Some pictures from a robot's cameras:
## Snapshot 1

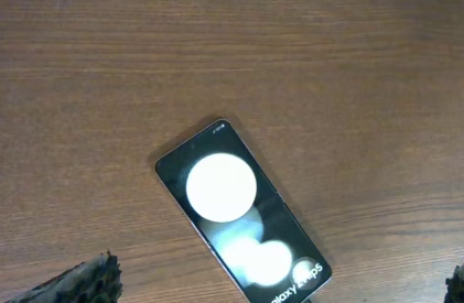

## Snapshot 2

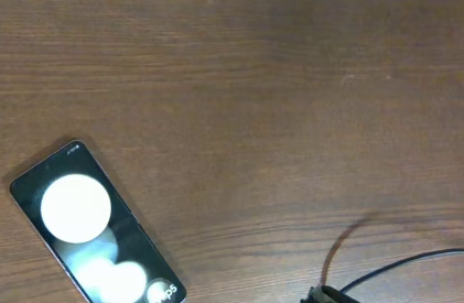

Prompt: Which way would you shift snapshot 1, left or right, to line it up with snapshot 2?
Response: left

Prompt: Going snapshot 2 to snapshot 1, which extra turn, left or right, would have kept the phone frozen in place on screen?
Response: right

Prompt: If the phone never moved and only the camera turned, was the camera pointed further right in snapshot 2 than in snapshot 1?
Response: yes

